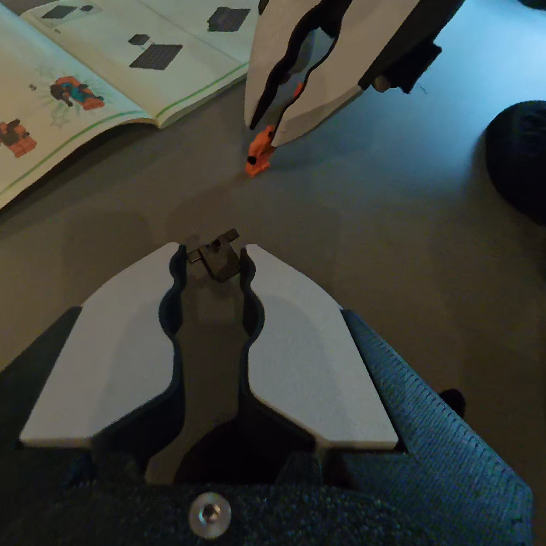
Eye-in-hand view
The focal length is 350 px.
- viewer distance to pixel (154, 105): 24.8 centimetres
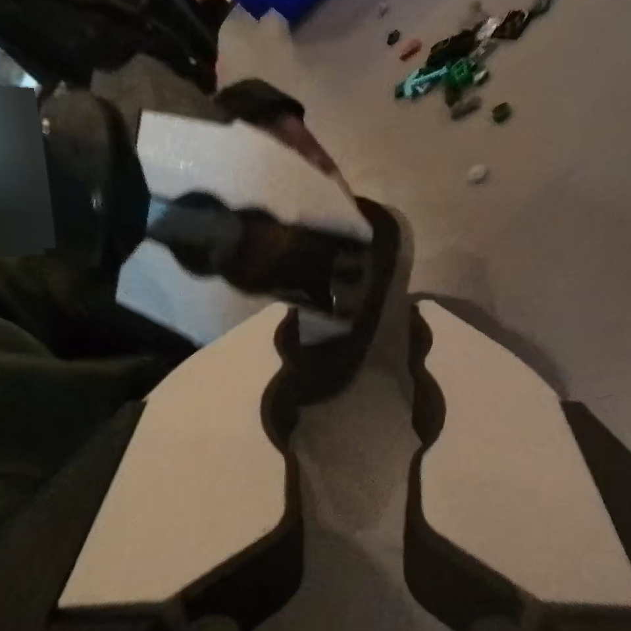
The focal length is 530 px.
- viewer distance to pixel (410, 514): 7.3 centimetres
